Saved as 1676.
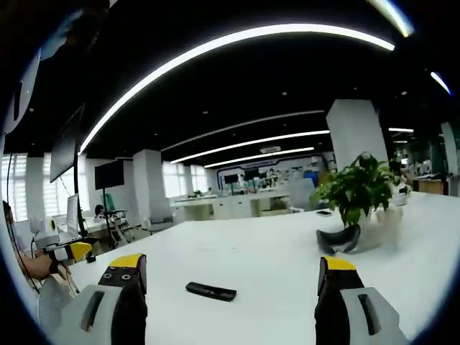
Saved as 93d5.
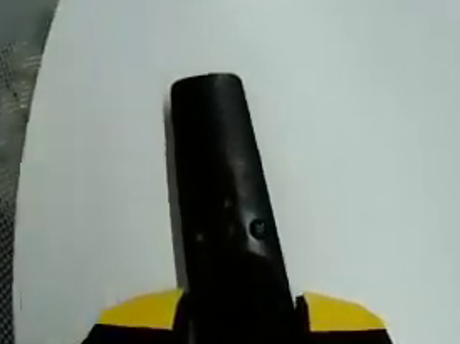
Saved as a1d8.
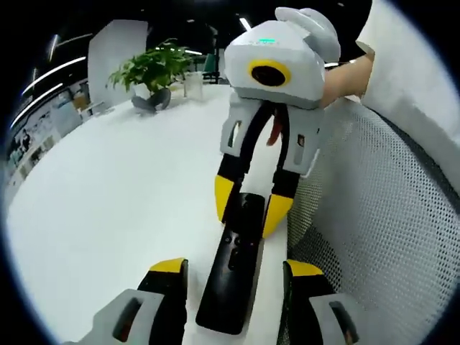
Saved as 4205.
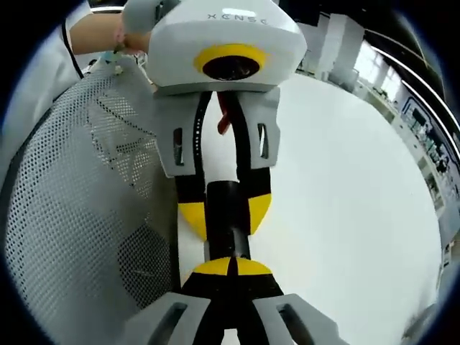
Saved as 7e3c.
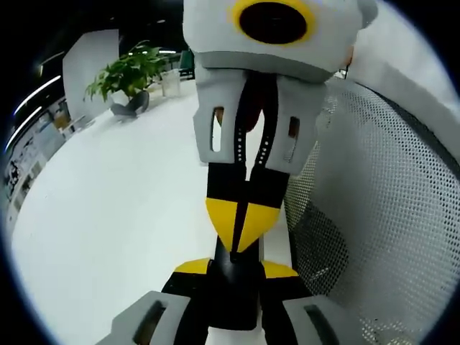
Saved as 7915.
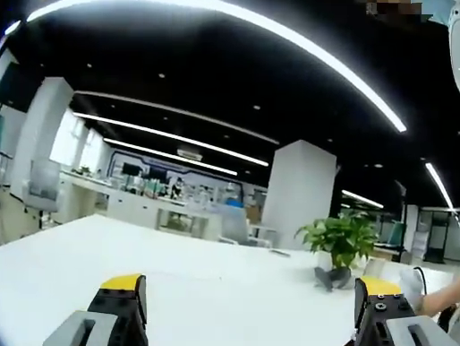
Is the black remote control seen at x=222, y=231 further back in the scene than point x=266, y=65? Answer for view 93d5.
No.
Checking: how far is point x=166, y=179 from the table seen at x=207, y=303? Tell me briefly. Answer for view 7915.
Somewhere around 13.8 feet.
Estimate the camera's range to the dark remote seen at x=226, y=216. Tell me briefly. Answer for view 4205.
Depth: 0.5 feet.
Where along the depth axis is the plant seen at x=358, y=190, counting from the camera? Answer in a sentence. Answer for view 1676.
The camera is 1.2 feet from the plant seen at x=358, y=190.
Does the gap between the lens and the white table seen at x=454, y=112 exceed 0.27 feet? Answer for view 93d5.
Yes.
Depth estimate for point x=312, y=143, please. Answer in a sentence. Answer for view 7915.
That's 9.8 feet.
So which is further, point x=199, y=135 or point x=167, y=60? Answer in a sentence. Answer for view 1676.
Point x=199, y=135 is farther.
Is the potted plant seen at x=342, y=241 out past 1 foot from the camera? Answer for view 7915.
Yes.
